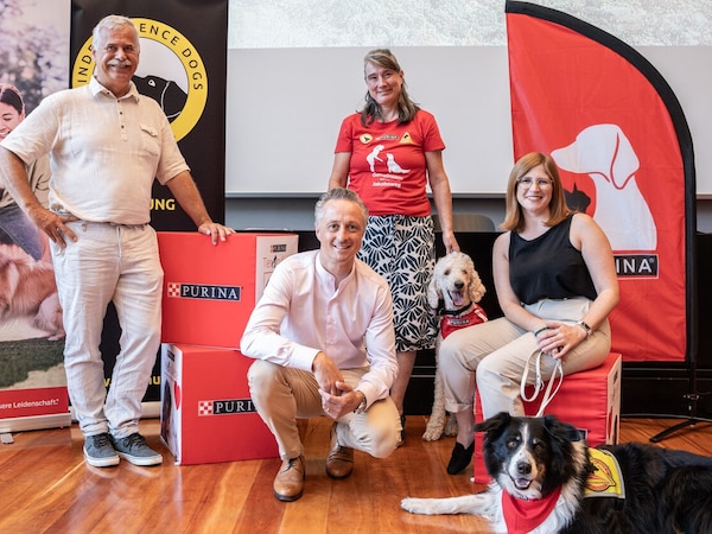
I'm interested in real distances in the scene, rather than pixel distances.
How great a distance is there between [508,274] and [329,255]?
736 millimetres

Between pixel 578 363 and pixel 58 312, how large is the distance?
218 cm

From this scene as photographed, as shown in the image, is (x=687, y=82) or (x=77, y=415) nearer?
(x=77, y=415)

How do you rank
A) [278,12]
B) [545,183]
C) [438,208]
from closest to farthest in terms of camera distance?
[545,183] < [438,208] < [278,12]

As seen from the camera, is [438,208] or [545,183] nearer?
[545,183]

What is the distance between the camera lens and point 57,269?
2698 millimetres

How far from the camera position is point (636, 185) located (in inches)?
136

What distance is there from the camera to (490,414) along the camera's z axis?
8.21 feet

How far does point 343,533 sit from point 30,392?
5.67 ft

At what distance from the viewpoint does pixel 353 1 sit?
4.33m

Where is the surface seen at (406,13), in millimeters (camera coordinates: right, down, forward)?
(299, -1515, 4349)

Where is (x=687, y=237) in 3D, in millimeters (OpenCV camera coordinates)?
(1515, -133, 3415)

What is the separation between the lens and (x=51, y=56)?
3.09 metres

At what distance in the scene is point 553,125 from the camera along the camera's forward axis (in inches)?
136

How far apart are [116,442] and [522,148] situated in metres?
2.23

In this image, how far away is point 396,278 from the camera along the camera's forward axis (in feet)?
10.1

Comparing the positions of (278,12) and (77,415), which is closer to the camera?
(77,415)

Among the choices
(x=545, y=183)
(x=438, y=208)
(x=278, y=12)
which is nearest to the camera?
(x=545, y=183)

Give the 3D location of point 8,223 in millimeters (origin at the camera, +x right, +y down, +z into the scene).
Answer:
(-1504, -188, 3044)

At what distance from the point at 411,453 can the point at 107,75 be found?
1.92 meters

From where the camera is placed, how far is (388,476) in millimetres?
2693

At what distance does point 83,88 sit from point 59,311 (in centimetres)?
103

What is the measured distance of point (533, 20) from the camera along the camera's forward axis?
3.41m
